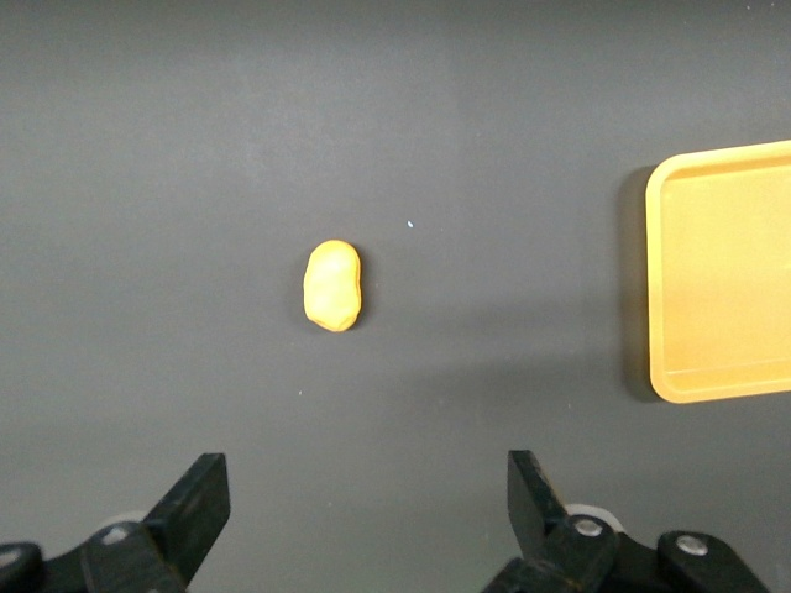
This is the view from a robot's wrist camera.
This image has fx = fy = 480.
### Forward distance along the gripper's pointing direction, fingertips to the potato?
12.5 inches

### How far left or right should I steer the arm to line up with the potato?
2.2 inches to the left

